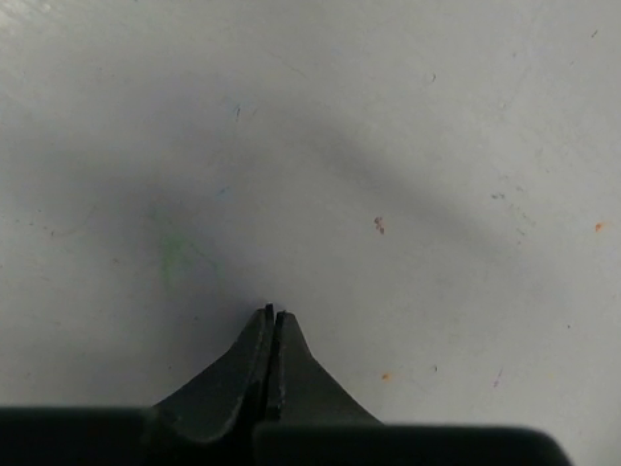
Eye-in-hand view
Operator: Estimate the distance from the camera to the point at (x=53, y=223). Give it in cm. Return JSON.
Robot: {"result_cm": 11.8}
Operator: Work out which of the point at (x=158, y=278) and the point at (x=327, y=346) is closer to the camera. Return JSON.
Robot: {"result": "point at (x=158, y=278)"}
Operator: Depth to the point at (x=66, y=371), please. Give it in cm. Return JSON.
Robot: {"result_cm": 12.7}
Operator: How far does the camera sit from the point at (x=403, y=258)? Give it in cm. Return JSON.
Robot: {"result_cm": 16.8}
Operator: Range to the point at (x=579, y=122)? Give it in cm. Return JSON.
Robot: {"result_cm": 18.9}
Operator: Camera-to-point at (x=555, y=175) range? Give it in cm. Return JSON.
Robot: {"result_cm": 19.1}
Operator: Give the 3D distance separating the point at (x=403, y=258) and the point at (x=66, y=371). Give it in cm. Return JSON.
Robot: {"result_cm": 10.4}
